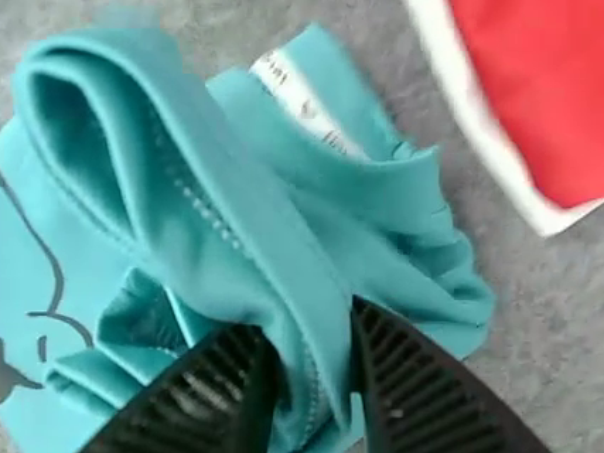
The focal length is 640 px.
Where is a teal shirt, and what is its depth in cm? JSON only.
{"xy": [181, 197], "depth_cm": 11.8}
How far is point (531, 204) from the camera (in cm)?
22.0
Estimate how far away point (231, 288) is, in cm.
11.9
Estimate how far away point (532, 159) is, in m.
0.20
